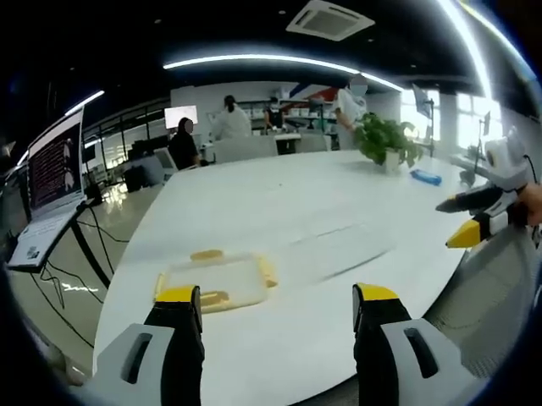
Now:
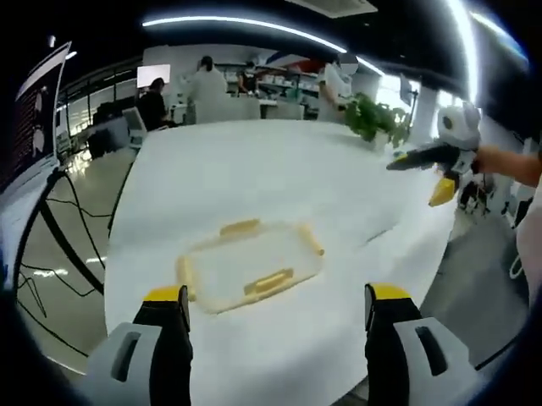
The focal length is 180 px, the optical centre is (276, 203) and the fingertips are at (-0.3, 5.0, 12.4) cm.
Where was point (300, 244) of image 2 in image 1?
[257, 274]
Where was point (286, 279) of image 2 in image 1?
[222, 301]
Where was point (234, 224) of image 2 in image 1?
[201, 252]
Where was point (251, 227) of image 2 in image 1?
[217, 257]
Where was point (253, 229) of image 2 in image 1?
[220, 258]
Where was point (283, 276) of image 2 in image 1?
[217, 297]
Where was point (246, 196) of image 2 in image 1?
[242, 228]
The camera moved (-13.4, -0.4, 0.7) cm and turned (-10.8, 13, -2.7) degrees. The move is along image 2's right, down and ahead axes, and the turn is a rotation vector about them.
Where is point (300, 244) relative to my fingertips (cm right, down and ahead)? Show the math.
Match in image 1: (257, 274)
Lens distortion: small
With the camera's turn undone = (257, 274) rotated by (10.8, -13, 2.7) degrees = (214, 238)
Disparity in x = 214 - 300 = -86 px
Pixels from centre = 214 - 276 = -62 px
Depth = (focal length * move right - pixels from centre * move ahead) / disparity = (180 * (-13.4) - (-62) * 0.7) / (-86) = (-2412 - (-43.4)) / (-86) = -2368.6 / (-86) = 27.5 cm
Right of the camera = (x - centre x) * depth / focal length = (300 - 276) * 27.5 / 180 = 3.7 cm
Down from the camera = (y - centre y) * depth / focal length = (244 - 203) * 27.5 / 180 = 6.3 cm
From the fingertips = (right, down, depth) - fingertips = (3.7, 6.3, 27.5) - (-0.3, 5.0, 12.4) = (4.0, 1.3, 15.1) cm
Between the fingers? no
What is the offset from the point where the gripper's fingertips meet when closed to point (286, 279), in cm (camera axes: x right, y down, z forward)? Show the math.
Match in image 1: (222, 301)
Lens distortion: too large to triangulate
Estimated depth ≈ 19.5 cm
Right of the camera ≈ 1.2 cm
Down from the camera ≈ 8.8 cm
From the fingertips = (right, down, depth) - fingertips = (1.2, 8.8, 19.5) - (-0.3, 5.0, 12.4) = (1.5, 3.8, 7.1) cm
Between the fingers? no
